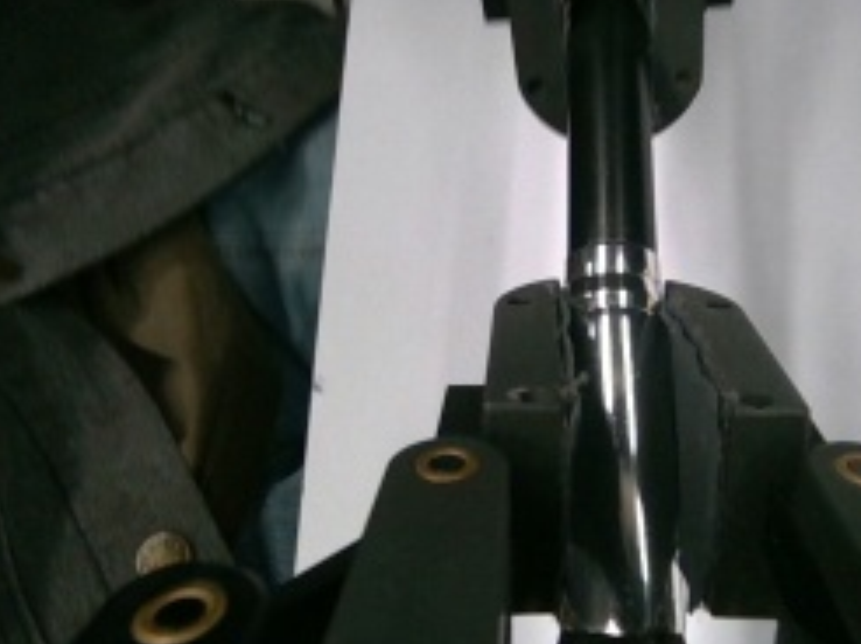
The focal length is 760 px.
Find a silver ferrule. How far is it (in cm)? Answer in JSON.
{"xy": [624, 593], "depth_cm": 7.9}
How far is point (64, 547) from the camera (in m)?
0.257
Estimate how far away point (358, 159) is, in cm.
21.2
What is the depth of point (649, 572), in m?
0.080
